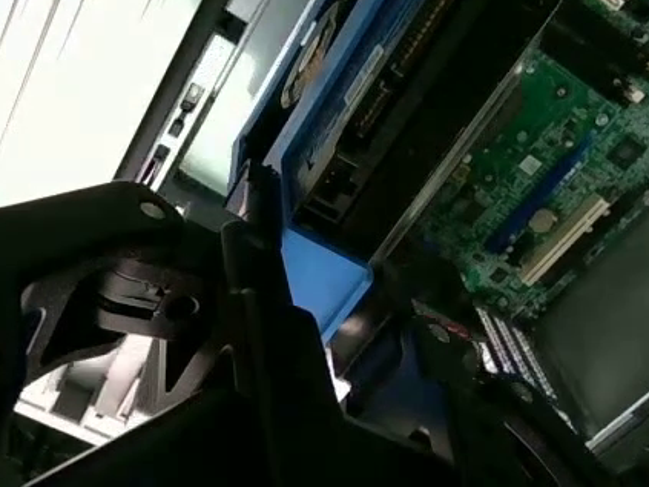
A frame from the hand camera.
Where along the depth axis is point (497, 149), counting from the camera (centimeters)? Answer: Roughly 45.6cm from the viewpoint.
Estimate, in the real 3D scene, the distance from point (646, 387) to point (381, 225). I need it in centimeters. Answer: Straight line: 31.6cm.
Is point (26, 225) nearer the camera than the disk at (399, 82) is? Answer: yep
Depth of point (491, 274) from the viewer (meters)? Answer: Its depth is about 0.506m.
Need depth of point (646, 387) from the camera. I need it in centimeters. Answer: Maybe 38.0cm.
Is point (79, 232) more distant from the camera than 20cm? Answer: nope
